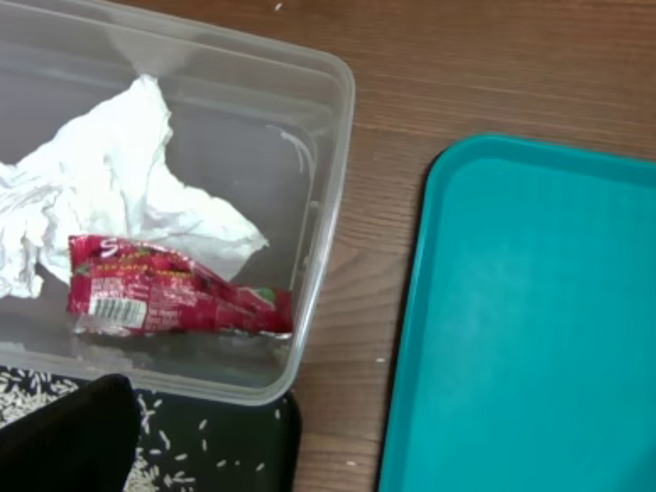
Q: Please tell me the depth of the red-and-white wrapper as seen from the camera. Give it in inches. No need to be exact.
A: 13
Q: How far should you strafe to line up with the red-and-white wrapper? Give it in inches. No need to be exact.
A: 6 to the left
